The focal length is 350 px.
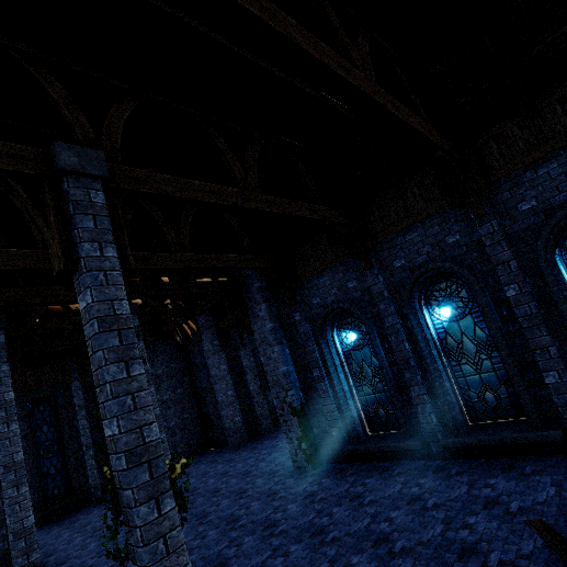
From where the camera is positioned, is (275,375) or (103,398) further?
(275,375)

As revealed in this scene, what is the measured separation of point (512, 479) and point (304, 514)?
450cm

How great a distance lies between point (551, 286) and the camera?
721cm

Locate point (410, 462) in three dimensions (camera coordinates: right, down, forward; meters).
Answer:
(3.43, 4.86, 9.38)

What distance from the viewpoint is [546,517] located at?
5501mm

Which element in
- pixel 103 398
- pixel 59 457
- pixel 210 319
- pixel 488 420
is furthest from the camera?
pixel 210 319

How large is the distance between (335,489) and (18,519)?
8107mm

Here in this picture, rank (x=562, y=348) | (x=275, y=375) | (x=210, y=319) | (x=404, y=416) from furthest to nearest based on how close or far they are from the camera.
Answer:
(x=210, y=319)
(x=275, y=375)
(x=404, y=416)
(x=562, y=348)

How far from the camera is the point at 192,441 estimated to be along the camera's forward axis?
20342 millimetres

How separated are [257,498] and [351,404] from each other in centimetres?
395

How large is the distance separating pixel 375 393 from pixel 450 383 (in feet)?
7.41

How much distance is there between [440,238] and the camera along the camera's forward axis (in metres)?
8.85

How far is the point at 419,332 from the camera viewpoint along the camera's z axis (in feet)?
29.8

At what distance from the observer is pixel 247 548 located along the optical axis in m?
7.26

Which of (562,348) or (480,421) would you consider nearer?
(562,348)

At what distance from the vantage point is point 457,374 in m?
9.02

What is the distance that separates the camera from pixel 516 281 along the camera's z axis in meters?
7.77

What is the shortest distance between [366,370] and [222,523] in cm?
586

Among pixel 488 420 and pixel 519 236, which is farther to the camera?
pixel 488 420

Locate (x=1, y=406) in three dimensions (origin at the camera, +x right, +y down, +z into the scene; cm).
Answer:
(-758, 333, 907)

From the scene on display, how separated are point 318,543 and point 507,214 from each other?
26.0 ft

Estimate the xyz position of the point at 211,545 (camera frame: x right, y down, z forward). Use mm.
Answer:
(-1699, 6170, 7914)

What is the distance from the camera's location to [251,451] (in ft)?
54.9
